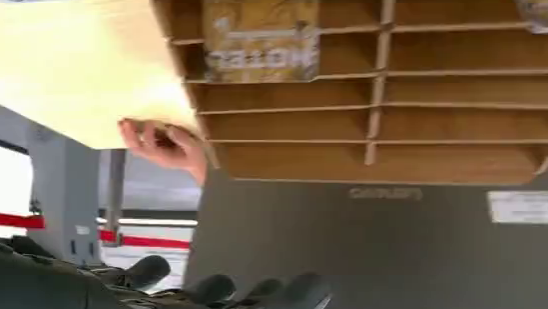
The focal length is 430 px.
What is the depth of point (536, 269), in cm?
30.9
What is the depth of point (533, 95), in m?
0.225
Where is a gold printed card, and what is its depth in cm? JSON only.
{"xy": [260, 34], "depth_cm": 21.4}
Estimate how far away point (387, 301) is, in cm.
33.3
